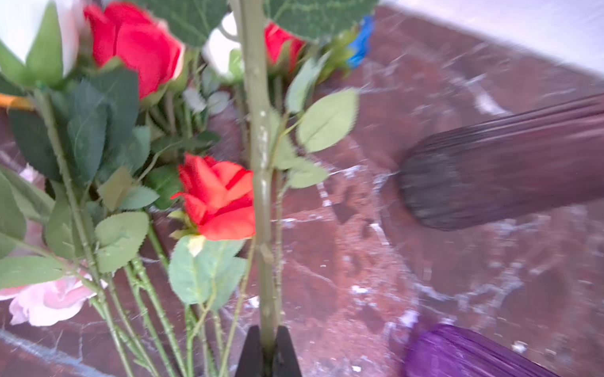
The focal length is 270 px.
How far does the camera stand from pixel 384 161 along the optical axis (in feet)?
1.080

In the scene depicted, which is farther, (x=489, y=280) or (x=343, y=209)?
(x=489, y=280)

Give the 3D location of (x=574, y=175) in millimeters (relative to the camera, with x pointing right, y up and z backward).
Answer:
(180, 8, -202)

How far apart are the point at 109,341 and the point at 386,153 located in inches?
12.98

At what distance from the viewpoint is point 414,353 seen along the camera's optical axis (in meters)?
0.291

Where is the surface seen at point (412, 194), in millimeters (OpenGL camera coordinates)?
(118, -7, -309)

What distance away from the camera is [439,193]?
0.283 m

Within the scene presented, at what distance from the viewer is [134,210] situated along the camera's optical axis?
7.58 inches

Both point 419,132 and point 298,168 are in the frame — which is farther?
point 419,132

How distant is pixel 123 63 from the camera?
0.506 feet

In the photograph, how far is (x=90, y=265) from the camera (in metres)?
0.156

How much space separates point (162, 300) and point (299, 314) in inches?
5.13

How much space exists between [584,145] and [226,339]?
29.4cm

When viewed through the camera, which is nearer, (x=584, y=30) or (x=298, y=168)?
(x=298, y=168)

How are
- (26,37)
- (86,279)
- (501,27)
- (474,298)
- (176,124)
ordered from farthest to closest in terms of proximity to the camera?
1. (501,27)
2. (474,298)
3. (176,124)
4. (86,279)
5. (26,37)

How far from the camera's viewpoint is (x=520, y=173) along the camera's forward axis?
223 mm

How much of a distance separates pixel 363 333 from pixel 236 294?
0.454ft

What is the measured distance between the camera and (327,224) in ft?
0.956

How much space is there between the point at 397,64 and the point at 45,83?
1.183ft

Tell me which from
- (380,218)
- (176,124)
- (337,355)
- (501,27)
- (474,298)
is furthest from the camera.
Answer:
(501,27)

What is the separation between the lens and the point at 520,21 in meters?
0.437

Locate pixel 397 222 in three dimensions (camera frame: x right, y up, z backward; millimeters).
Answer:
(107, -37, -322)

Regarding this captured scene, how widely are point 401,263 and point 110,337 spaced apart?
0.968 ft
